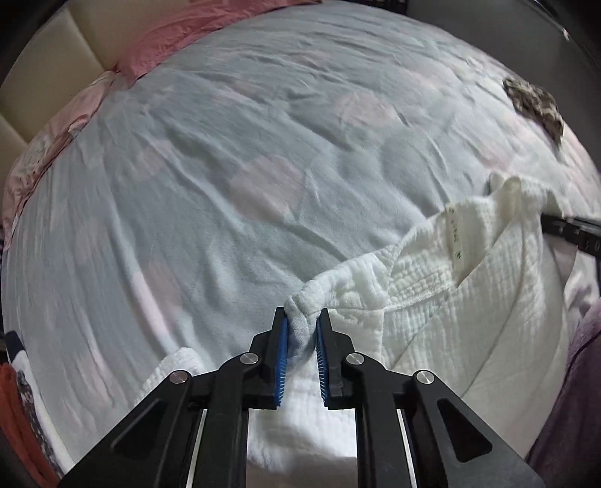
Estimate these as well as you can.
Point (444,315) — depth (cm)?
14 centimeters
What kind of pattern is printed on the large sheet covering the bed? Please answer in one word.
Dots
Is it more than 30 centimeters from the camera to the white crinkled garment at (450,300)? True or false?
False
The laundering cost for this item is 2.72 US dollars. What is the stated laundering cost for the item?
The stated laundering cost is 2.72 US dollars.
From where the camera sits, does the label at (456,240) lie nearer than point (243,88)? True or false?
True
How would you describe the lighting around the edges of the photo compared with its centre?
The corners and edges are generally darker than the centre of the photo.
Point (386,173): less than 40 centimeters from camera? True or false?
True
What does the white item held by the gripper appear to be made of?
It appears to be made of a soft, crinkled woven fabric.
